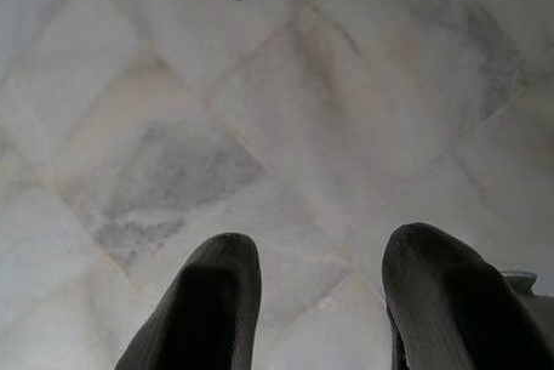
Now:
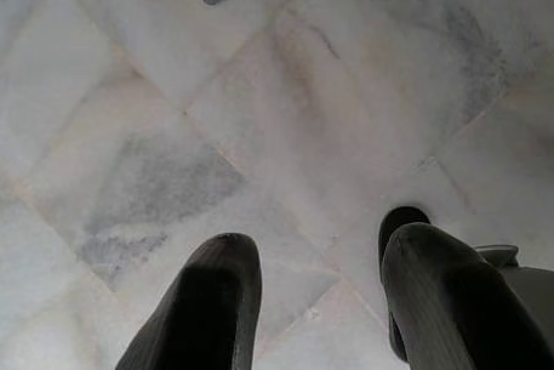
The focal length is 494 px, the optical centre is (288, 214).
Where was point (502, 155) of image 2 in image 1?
[519, 153]
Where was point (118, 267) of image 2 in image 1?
[134, 252]
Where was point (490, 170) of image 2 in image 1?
[506, 167]
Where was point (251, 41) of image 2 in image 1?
[275, 36]
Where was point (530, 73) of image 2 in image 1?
[548, 73]
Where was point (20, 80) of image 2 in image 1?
[47, 67]
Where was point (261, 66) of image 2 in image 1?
[283, 59]
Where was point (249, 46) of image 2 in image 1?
[272, 40]
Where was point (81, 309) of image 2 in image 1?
[95, 293]
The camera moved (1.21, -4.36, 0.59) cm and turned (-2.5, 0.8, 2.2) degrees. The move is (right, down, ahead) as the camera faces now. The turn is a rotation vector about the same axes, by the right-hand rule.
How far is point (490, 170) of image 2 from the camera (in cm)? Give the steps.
In image 1: (506, 167)
Lens distortion: small
Without the rotation = (506, 167) rotated by (2.5, -0.8, -2.2) degrees = (497, 137)
Parallax in y = 137 - 170 = -33 px
Pixels from centre = 137 - 214 = -77 px
Depth = (focal length * move down - pixels from centre * move ahead) / parallax = (494 * (-4.36) - (-77) * 0.59) / (-33) = (-2153.84 - (-45.43)) / (-33) = -2108.41 / (-33) = 63.9 cm
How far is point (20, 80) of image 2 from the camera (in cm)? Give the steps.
In image 1: (47, 67)
Lens distortion: small
Without the rotation = (47, 67) rotated by (2.5, -0.8, -2.2) degrees = (29, 52)
Parallax in y = 52 - 80 = -28 px
Pixels from centre = 52 - 214 = -162 px
Depth = (focal length * move down - pixels from centre * move ahead) / parallax = (494 * (-4.36) - (-162) * 0.59) / (-28) = (-2153.84 - (-95.58)) / (-28) = -2058.26 / (-28) = 73.5 cm
